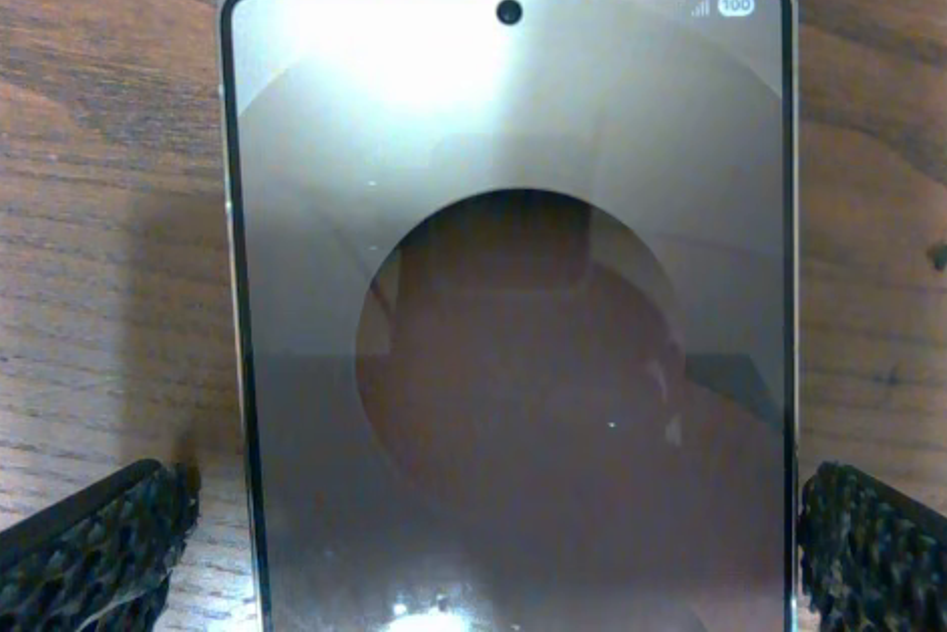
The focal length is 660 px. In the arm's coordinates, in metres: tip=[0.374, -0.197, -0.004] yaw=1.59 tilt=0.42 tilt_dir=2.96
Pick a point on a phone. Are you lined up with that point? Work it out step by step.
Phone: pixel (509, 310)
Where the gripper would land: (491, 501)
Gap right in the picture ~ 0.002 m
Gap up in the picture ~ 0.029 m
Picture right, in the arm's axes = (cos(yaw), sin(yaw)) = (cos(1.59), sin(1.59)) = (-0.019, 1.000)
Picture up, in the arm's axes = (-sin(yaw), cos(yaw)) = (-1.000, -0.019)
Move = gap right * picture right + gap up * picture up = 0.002 * (-0.019, 1.000) + 0.029 * (-1.000, -0.019) = (-0.029, 0.001) m
Goal = tip + move = (0.374, -0.197) + (-0.029, 0.001) = (0.345, -0.196) m
Distance to move = sqrt((-0.029)**2 + 0.001**2) = 0.029 m
Lined up (within 0.02 m)? 0.029 >= 0.02, so no
